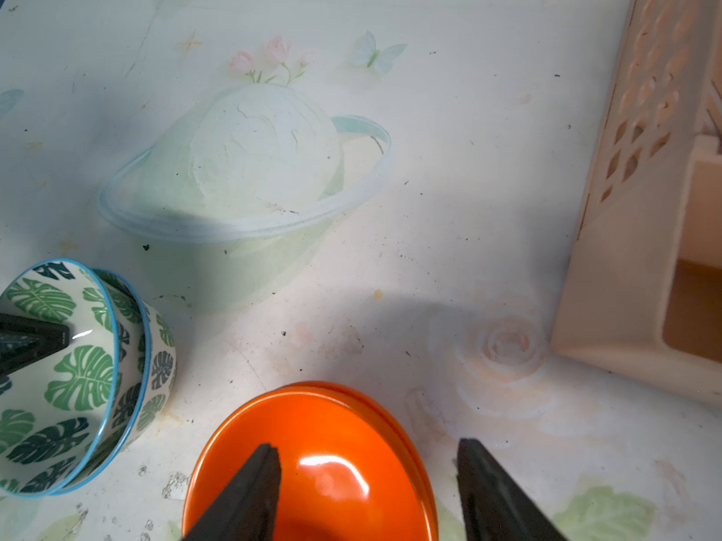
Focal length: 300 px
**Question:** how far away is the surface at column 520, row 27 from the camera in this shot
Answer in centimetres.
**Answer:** About 24.4 centimetres

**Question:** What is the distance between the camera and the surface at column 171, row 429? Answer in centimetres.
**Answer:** About 22.0 centimetres

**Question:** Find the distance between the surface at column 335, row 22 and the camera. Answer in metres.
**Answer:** About 0.282 metres

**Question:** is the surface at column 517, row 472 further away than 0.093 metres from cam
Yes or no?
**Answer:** Yes

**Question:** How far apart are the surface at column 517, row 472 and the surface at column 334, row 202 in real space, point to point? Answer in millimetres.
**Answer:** About 204 millimetres

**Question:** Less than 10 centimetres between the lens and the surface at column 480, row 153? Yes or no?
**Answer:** No

